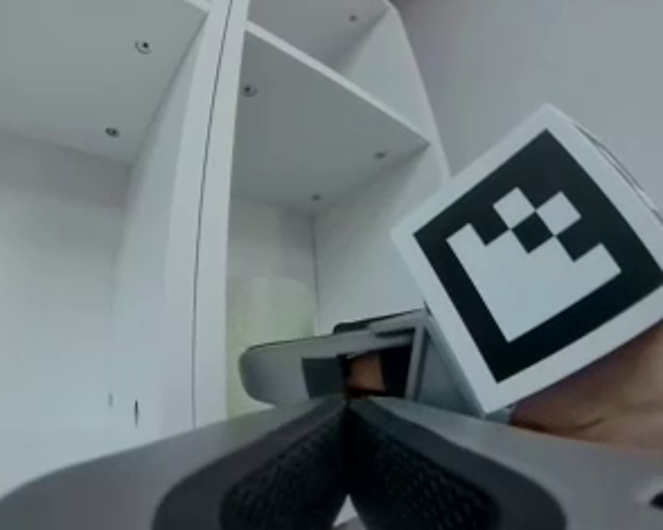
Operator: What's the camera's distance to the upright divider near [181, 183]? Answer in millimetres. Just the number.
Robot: 165
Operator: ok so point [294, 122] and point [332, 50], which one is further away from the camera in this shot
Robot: point [332, 50]
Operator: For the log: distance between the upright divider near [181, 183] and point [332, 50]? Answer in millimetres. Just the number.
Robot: 536
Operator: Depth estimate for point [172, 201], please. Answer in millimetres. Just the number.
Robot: 163
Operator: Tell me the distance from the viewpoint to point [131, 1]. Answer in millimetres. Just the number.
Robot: 188
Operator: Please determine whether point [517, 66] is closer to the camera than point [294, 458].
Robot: Nope
